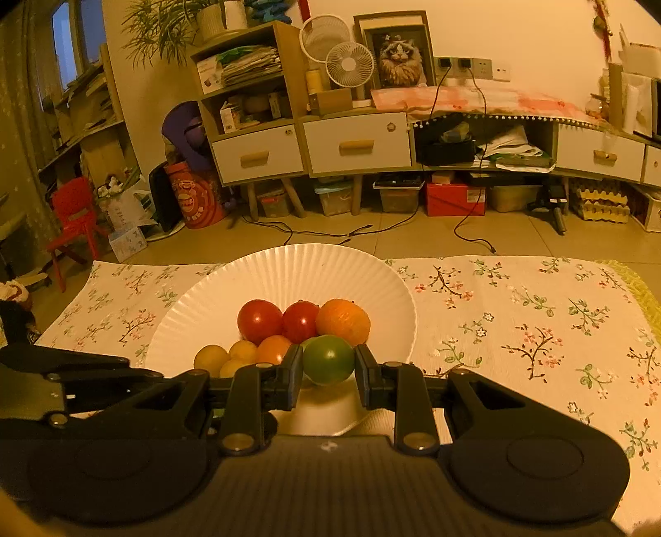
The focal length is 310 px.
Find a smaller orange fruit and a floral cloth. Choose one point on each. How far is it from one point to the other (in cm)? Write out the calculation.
Smaller orange fruit: pixel (343, 319), depth ≈ 19.5 cm
Floral cloth: pixel (561, 331), depth ≈ 19.5 cm
Offset across the image ≈ 18.1 cm
Depth offset = 19.5 - 19.5 = 0.0 cm
Distance = √(offset across the image² + depth offset²) = √(18.1² + 0.0²) = 18.1 cm
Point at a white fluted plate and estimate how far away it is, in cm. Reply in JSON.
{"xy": [315, 273], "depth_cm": 27.9}
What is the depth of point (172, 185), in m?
1.269
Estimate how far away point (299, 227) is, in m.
1.176
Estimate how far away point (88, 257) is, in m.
1.443
